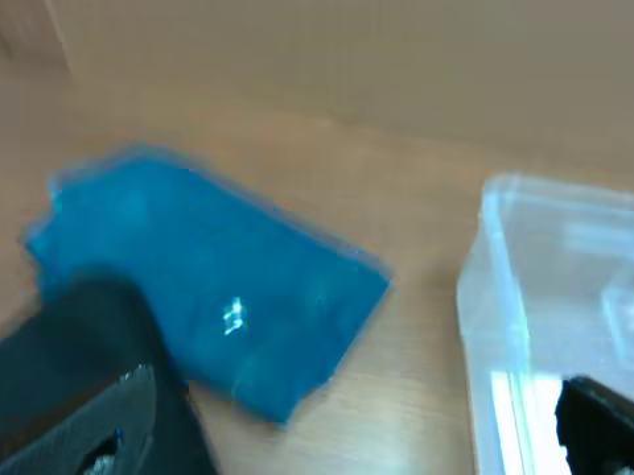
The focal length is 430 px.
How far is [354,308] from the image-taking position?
396mm

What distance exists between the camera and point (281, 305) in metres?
0.376

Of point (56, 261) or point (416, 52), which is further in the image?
point (416, 52)

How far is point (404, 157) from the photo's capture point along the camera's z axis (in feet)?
1.958

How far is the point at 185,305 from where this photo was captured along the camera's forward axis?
372 mm

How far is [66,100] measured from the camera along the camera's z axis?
617 millimetres

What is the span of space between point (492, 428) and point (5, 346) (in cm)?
38.8

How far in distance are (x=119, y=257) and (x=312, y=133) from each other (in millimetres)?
322

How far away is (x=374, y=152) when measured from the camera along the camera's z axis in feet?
1.961

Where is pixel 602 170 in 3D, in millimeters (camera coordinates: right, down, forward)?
(436, -102, 612)

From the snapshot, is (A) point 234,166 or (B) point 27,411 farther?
(A) point 234,166

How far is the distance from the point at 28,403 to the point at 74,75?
0.511 meters

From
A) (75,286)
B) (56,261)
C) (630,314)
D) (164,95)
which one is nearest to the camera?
(75,286)

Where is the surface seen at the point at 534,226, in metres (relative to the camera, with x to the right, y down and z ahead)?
(0.207, -0.011, 0.390)

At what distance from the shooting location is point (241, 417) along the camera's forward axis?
36.1 cm

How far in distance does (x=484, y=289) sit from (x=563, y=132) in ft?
1.156

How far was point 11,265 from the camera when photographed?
44.2 centimetres
